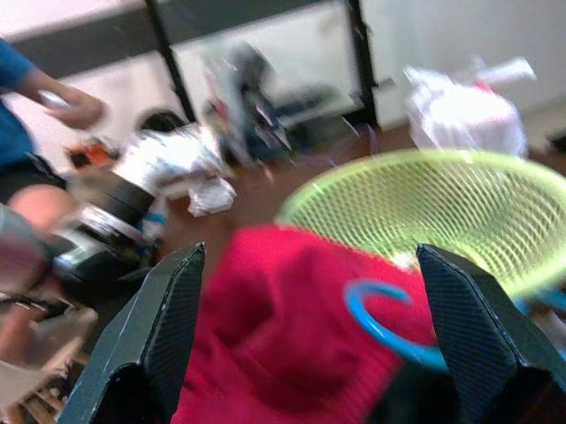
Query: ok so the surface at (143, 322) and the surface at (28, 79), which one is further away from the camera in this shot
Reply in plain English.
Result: The surface at (28, 79) is the farther one.
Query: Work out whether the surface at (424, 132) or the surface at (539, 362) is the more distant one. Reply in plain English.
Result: The surface at (424, 132), it's more distant.
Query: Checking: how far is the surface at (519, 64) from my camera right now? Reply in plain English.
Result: Roughly 25.4 inches from the viewpoint.
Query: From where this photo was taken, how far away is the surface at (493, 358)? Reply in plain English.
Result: Depth: 2.8 inches.
